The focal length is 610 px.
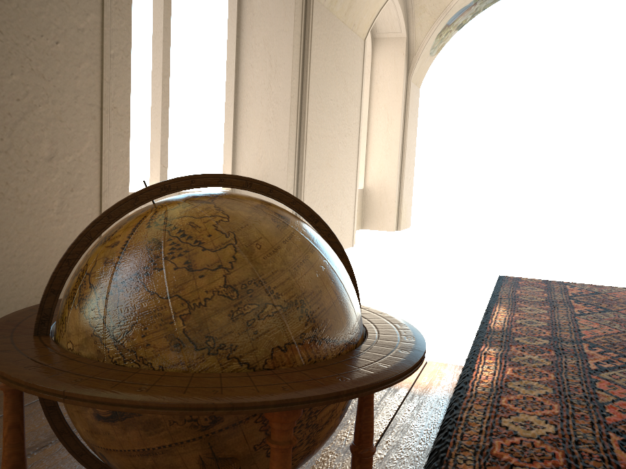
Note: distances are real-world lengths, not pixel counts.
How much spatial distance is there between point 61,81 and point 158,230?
12.0 feet

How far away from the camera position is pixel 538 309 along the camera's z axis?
7.02 meters

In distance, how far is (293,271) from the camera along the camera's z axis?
157 cm

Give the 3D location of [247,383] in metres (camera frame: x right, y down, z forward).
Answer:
(-0.15, 0.33, 1.35)

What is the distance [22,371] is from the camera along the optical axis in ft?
4.48

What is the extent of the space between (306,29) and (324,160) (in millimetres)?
2226

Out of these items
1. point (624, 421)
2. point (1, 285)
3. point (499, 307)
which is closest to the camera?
point (624, 421)

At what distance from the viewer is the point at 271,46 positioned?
363 inches

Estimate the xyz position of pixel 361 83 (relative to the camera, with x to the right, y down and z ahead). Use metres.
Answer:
(0.99, -3.06, 12.33)

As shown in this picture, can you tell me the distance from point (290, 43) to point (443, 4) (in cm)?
807

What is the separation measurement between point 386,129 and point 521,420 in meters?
13.6

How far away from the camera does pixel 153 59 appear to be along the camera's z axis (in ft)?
25.0

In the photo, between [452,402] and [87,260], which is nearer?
[87,260]

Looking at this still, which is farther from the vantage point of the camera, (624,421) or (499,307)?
(499,307)

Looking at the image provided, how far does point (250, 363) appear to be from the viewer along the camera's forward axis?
144 cm

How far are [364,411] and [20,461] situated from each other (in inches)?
42.3

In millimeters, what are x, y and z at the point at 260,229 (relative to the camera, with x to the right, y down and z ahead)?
(-140, -13, 1612)

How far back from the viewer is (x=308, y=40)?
9451mm

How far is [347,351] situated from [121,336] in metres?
0.59

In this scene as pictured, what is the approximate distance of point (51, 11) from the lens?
4541 millimetres

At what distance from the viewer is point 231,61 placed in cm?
937

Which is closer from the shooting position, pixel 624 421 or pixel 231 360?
pixel 231 360

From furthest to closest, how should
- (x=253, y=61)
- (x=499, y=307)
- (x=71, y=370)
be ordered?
(x=253, y=61) > (x=499, y=307) > (x=71, y=370)
